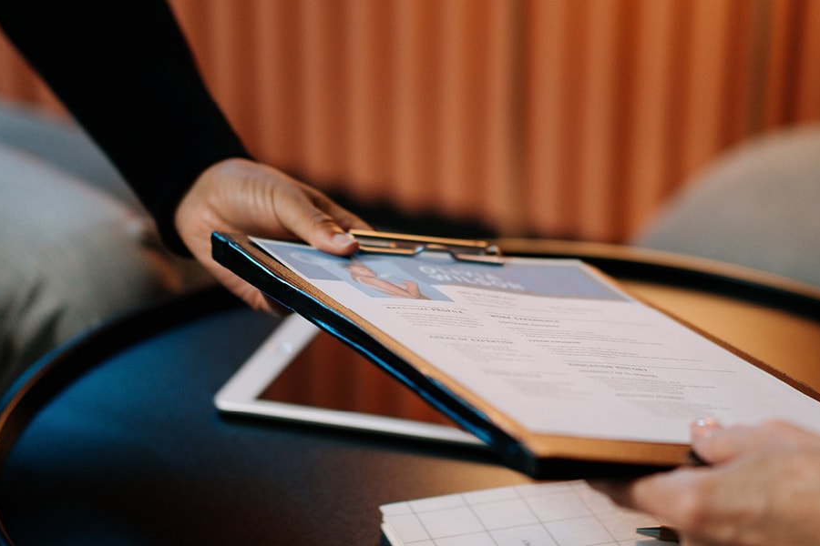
the clipboard at (493,419) compared to the white paper document at (561,348), nearer: the clipboard
straight-line distance the tablet at (330,388) to the metal clip on clipboard at (427,245): 127 mm
max dimension of the metal clip on clipboard at (427,245): 98 mm
d(the white paper document at (561,348), the clipboard at (493,419)): 94 mm
